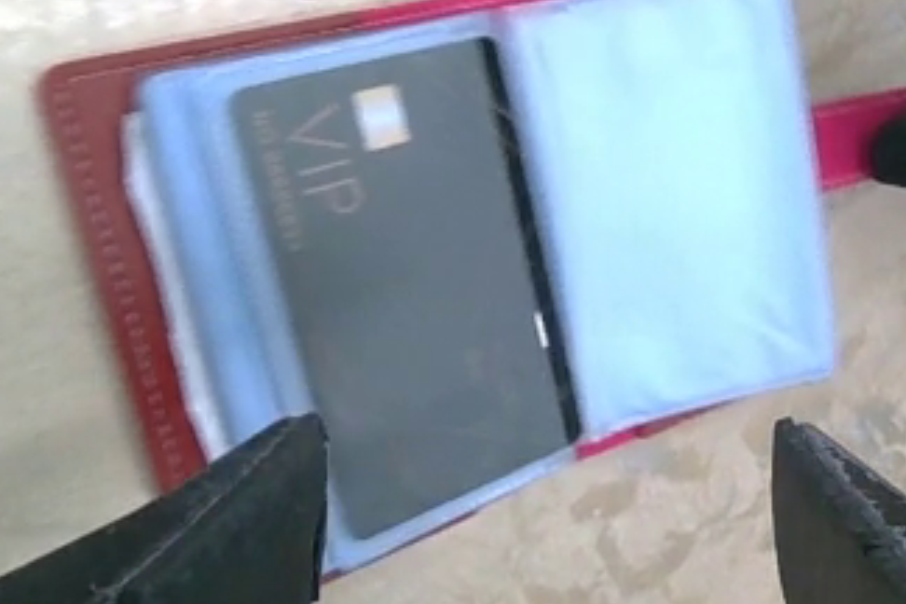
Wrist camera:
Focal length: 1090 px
Q1. Determine if the end effector, advanced 100mm along its pointing direction, would still be short of the dark card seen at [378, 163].
A1. No

Q2. With respect to the gripper, is the dark card located on the left or on the right?
A2. Left

